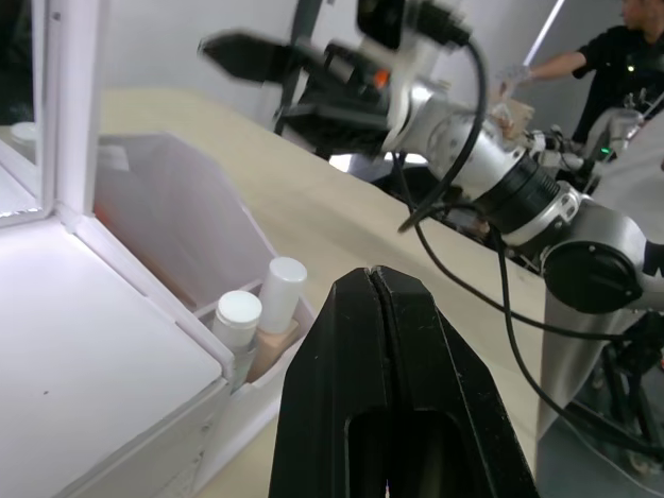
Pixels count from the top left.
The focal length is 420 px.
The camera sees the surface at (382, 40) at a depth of 10.8 inches.
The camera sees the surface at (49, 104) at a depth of 7.2 inches.
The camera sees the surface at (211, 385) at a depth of 7.0 inches.
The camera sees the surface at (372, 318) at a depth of 2.8 inches.
